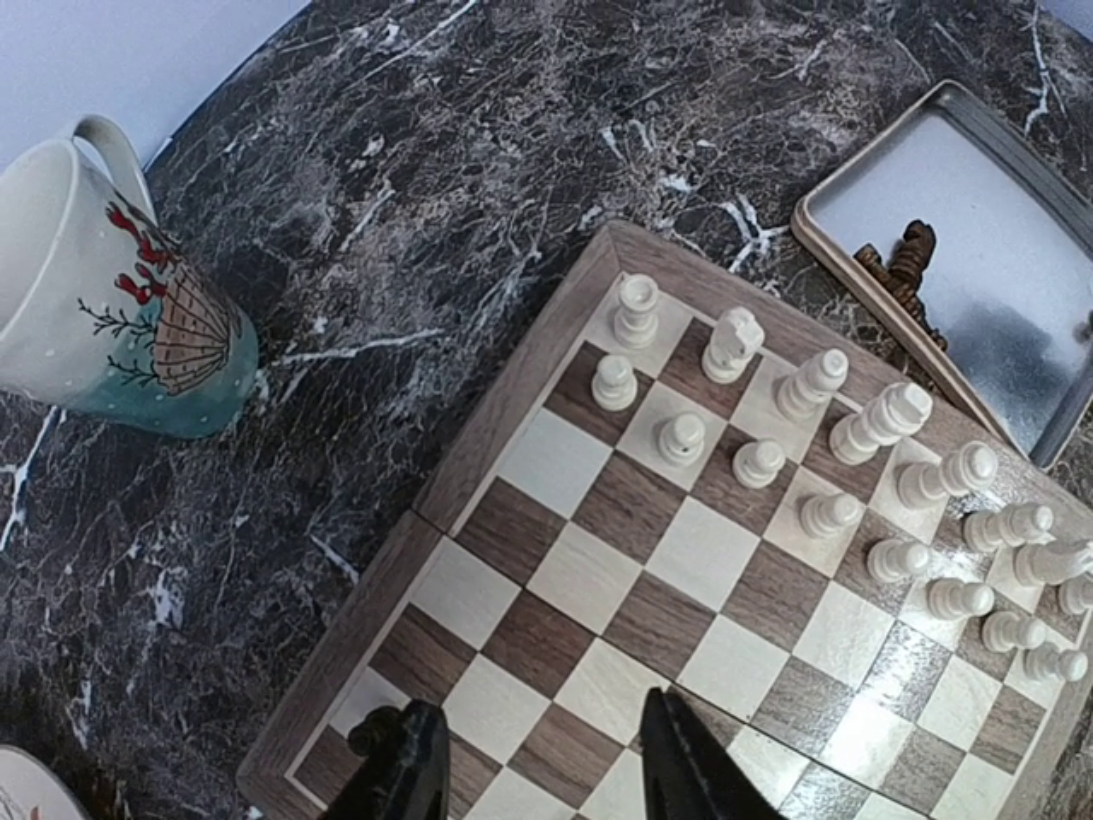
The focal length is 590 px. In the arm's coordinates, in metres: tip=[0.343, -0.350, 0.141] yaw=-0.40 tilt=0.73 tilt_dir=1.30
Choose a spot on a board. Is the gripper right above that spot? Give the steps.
Board: pixel (567, 573)
Going straight down, the gripper lands at: (580, 658)
Offset right in the image ≈ -0.004 m
Offset up in the image ≈ 0.029 m
Image right, in the arm's axes = (cos(yaw), sin(yaw)) = (cos(-0.40), sin(-0.40)) = (0.921, -0.389)
Image up, in the arm's axes = (-sin(yaw), cos(yaw)) = (0.389, 0.921)
Move = offset right · image right + offset up · image up = -0.004 · (0.921, -0.389) + 0.029 · (0.389, 0.921) = (0.008, 0.028) m
Goal = tip + move = (0.343, -0.350) + (0.008, 0.028) = (0.351, -0.322) m
Length of the move = √(0.008² + 0.028²) = 0.029 m
Lined up (within 0.02 m)? 0.029 ≥ 0.02, so no
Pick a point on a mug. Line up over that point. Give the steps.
Mug: pixel (115, 328)
Going straight down, the gripper lands at: (580, 658)
Offset right in the image ≈ -0.152 m
Offset up in the image ≈ 0.104 m
Image right, in the arm's axes = (cos(yaw), sin(yaw)) = (cos(-0.40), sin(-0.40)) = (0.921, -0.389)
Image up, in the arm's axes = (-sin(yaw), cos(yaw)) = (0.389, 0.921)
Move = offset right · image right + offset up · image up = -0.152 · (0.921, -0.389) + 0.104 · (0.389, 0.921) = (-0.100, 0.155) m
Goal = tip + move = (0.343, -0.350) + (-0.100, 0.155) = (0.243, -0.195) m
Length of the move = √((-0.100)² + 0.155²) = 0.184 m
Lined up before moving (within 0.02 m)? 0.184 ≥ 0.02, so no
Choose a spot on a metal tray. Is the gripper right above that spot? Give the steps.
Metal tray: pixel (1008, 286)
Going straight down, the gripper lands at: (580, 658)
Offset right in the image ≈ 0.224 m
Offset up in the image ≈ 0.146 m
Image right, in the arm's axes = (cos(yaw), sin(yaw)) = (cos(-0.40), sin(-0.40)) = (0.921, -0.389)
Image up, in the arm's axes = (-sin(yaw), cos(yaw)) = (0.389, 0.921)
Move = offset right · image right + offset up · image up = 0.224 · (0.921, -0.389) + 0.146 · (0.389, 0.921) = (0.263, 0.047) m
Goal = tip + move = (0.343, -0.350) + (0.263, 0.047) = (0.606, -0.303) m
Length of the move = √(0.263² + 0.047²) = 0.267 m
Lined up (within 0.02 m)? 0.267 ≥ 0.02, so no
